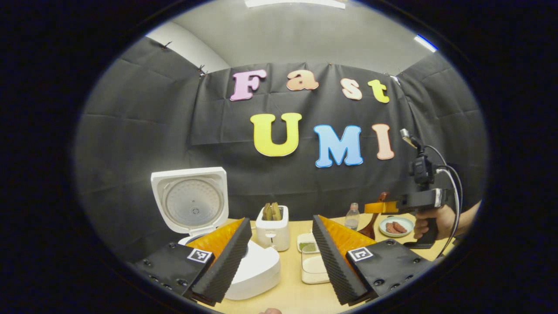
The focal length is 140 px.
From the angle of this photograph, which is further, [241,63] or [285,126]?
[241,63]

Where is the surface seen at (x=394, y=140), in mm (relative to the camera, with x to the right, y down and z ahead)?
(928, -175, 839)

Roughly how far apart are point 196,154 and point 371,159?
1.299 meters

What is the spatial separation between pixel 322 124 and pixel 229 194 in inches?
33.51

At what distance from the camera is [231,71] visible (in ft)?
3.139

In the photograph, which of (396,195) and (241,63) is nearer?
(396,195)

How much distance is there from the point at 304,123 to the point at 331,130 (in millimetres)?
194

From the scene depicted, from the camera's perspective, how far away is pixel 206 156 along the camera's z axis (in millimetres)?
910

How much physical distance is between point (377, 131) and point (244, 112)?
1007 mm

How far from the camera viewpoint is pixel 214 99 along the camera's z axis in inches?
36.85

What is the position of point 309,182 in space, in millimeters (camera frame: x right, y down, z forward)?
(192, 180, 902)

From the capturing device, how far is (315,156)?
0.902 m

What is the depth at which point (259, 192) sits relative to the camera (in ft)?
2.980

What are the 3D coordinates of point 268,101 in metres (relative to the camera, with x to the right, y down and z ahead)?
(-0.085, -0.472, 0.929)

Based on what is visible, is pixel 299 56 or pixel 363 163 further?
pixel 299 56

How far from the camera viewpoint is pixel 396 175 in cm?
84.1

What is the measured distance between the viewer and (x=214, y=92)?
94.0 centimetres

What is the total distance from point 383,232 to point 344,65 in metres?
1.458

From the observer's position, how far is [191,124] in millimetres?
928

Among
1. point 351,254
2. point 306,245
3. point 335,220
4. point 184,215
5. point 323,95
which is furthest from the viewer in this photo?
point 323,95

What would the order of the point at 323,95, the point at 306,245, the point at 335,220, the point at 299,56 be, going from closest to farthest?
the point at 306,245 < the point at 335,220 < the point at 323,95 < the point at 299,56

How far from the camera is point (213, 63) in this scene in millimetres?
1582

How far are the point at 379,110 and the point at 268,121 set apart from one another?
91.4cm
